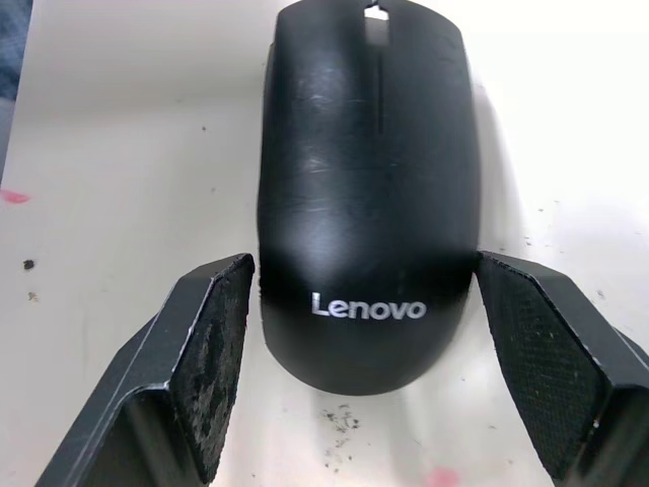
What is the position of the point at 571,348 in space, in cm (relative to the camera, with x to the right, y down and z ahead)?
(4.0, 1.8, 6.4)

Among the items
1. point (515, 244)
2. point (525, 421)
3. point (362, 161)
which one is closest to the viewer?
point (525, 421)

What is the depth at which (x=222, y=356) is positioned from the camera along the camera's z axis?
0.078 meters

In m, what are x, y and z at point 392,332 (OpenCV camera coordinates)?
(0.016, 0.022, 0.092)

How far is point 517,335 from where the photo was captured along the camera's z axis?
0.275ft

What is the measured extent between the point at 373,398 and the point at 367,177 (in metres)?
0.063

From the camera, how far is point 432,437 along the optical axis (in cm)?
11.0

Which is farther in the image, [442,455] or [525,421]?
[442,455]

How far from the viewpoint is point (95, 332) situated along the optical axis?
11.9cm

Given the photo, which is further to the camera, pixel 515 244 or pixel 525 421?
pixel 515 244

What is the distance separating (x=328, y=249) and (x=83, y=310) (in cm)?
8.1

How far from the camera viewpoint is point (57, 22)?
0.529 feet

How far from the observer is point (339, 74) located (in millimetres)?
106

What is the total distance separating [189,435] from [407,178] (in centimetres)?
7.3

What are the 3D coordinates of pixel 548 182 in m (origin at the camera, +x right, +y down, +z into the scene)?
(0.079, -0.020, 0.138)

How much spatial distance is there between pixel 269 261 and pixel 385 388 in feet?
0.144

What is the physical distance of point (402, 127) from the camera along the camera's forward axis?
10.3 centimetres

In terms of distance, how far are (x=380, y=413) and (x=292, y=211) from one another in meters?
0.063

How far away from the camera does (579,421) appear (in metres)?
0.062

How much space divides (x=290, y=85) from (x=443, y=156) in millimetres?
46

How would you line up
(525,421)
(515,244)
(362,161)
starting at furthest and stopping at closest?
(515,244) > (362,161) > (525,421)

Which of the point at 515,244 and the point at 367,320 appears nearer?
the point at 367,320

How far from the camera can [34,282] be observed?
4.86 inches
